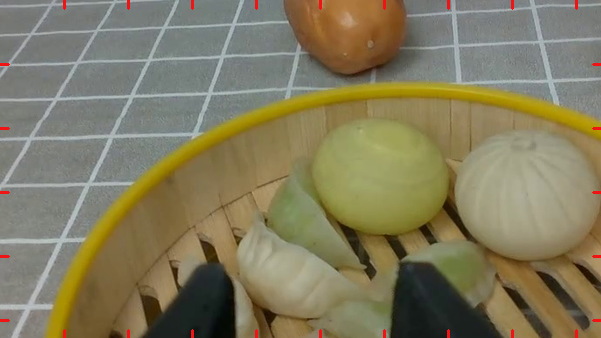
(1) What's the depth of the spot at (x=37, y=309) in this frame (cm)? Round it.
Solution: roughly 33 centimeters
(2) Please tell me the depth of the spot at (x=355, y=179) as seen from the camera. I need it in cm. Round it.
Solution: roughly 31 centimeters
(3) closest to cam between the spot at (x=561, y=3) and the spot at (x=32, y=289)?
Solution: the spot at (x=32, y=289)
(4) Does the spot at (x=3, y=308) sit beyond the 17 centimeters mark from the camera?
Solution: yes
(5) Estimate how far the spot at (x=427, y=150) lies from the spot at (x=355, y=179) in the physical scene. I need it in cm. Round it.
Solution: roughly 3 centimeters
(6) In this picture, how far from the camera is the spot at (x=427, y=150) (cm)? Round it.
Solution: roughly 32 centimeters
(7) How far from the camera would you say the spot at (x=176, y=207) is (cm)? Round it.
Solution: roughly 32 centimeters
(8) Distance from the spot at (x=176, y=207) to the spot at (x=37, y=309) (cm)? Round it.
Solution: roughly 7 centimeters
